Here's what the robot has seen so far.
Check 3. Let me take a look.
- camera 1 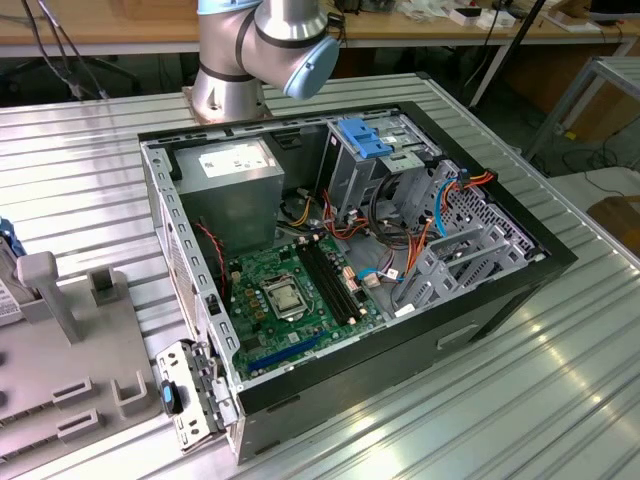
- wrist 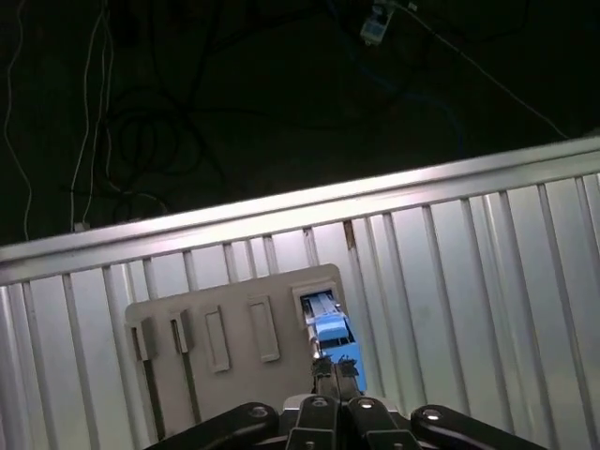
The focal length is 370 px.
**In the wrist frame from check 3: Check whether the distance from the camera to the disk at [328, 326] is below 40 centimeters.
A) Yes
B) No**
A

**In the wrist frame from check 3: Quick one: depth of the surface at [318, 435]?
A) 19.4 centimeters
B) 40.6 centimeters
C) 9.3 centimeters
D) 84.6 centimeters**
C

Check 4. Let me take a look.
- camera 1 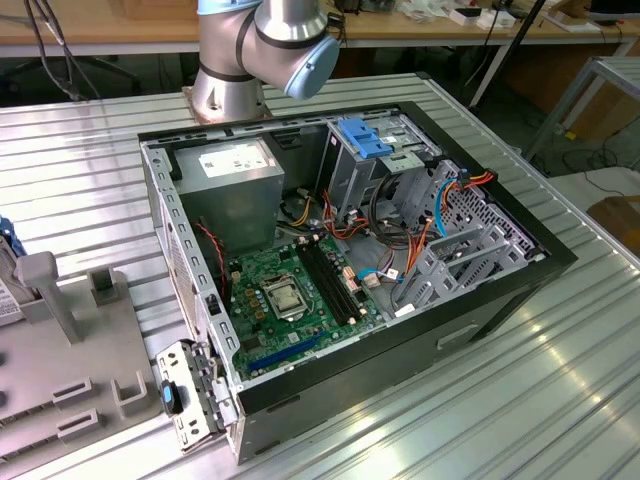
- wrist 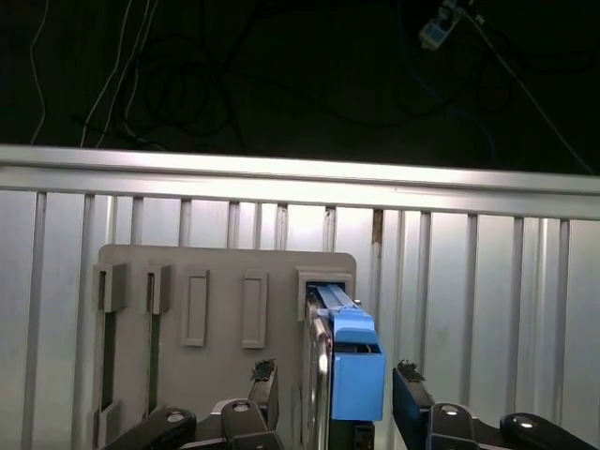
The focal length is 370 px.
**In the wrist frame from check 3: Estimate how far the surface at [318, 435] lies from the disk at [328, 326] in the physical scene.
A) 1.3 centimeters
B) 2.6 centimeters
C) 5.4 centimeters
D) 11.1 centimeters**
D

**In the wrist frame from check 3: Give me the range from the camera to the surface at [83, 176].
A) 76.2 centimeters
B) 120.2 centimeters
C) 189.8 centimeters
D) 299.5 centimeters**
B

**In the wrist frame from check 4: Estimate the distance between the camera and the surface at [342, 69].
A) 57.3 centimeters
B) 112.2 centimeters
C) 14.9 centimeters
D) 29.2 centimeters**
B

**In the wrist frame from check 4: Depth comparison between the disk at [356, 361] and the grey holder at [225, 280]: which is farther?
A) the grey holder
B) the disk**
A

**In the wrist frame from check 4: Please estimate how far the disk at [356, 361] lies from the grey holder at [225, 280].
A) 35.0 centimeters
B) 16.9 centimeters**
B

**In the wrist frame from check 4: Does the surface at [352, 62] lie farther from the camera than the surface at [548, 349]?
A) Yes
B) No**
A

